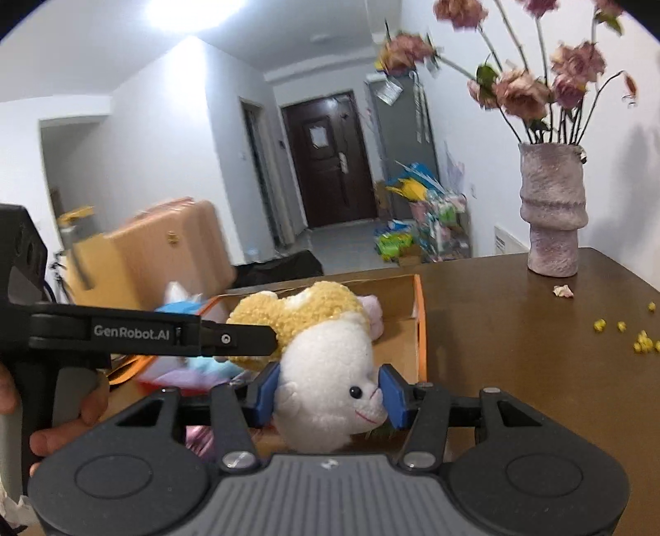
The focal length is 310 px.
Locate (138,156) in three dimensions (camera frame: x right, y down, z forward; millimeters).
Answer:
(-2054, -1520, 2552)

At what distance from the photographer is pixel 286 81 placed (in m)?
3.89

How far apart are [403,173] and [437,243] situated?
0.98 meters

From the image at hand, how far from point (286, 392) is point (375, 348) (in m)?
0.28

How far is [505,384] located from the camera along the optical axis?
0.916 feet

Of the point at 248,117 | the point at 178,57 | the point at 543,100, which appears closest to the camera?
the point at 543,100

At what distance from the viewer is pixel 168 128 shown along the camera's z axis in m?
2.40

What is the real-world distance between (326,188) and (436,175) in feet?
7.49

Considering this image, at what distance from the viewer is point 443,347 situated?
0.36 meters

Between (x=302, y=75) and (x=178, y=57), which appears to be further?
(x=302, y=75)

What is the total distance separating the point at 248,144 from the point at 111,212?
1.84 m

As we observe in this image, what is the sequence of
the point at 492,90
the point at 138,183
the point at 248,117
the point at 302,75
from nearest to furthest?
1. the point at 492,90
2. the point at 138,183
3. the point at 248,117
4. the point at 302,75

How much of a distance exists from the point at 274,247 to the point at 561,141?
3573mm

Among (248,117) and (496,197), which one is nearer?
(496,197)

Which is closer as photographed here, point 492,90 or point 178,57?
point 492,90

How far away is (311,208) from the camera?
4753 mm

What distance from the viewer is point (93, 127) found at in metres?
2.44

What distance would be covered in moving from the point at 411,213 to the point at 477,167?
1427mm

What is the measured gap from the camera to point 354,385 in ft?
0.43

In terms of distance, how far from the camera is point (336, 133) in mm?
4201

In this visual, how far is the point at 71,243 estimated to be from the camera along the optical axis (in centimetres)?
39.2

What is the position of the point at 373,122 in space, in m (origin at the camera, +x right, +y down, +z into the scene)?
(0.412, -1.720, 2.642)

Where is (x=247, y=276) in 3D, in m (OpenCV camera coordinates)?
(-0.366, -0.094, 1.317)
